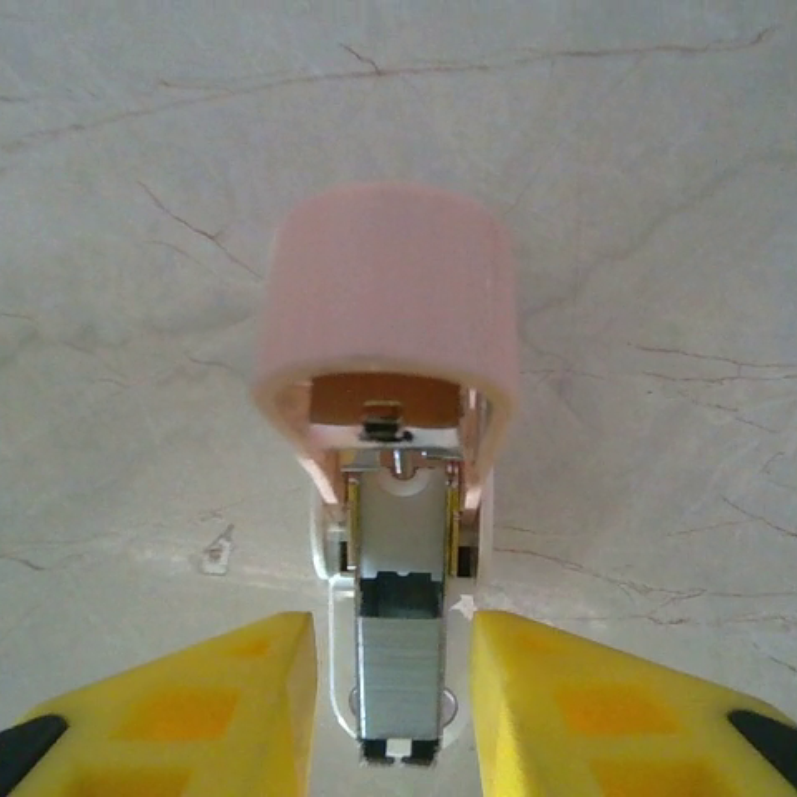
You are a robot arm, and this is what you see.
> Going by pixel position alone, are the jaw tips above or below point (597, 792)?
Above
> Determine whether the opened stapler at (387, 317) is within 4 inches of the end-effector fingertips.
Yes
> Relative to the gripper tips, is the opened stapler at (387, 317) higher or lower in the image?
Higher
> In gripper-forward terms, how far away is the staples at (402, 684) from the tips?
1 centimetre
